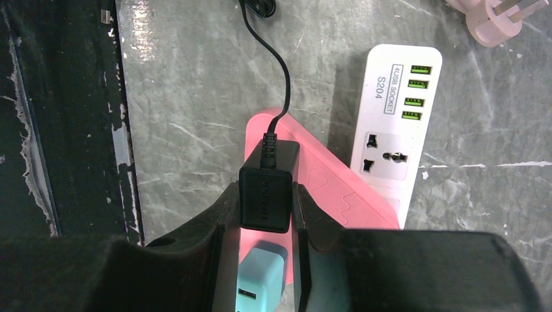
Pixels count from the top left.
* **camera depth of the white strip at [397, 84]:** 19.5 cm
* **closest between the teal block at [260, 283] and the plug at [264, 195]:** the plug
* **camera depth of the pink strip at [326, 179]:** 19.5 cm
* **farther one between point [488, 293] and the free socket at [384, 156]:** the free socket at [384, 156]
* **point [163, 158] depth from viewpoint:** 22.4 cm
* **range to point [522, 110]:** 25.8 cm
